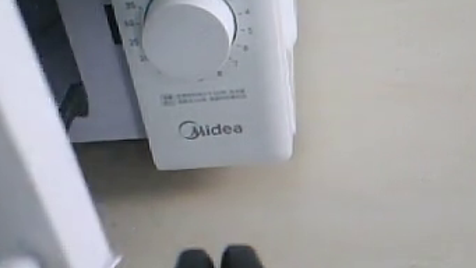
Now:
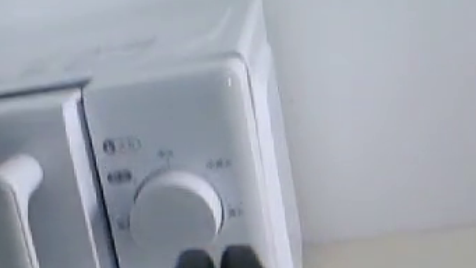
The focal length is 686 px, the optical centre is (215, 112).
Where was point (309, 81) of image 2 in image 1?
out of view
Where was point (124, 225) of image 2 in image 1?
out of view
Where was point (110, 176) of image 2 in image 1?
out of view
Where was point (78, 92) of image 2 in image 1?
out of view
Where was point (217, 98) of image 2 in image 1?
out of view
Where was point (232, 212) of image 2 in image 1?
out of view
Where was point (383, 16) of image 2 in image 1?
out of view
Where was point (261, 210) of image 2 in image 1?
out of view
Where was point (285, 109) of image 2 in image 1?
out of view
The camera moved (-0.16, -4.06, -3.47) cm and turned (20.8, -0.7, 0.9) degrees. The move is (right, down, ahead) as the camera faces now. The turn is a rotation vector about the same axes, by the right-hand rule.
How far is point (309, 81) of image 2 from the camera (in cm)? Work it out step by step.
In image 1: out of view, so can't triangulate
Depth ~ 63.8 cm
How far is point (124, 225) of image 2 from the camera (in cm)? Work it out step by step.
In image 1: out of view, so can't triangulate
Depth ~ 34.9 cm
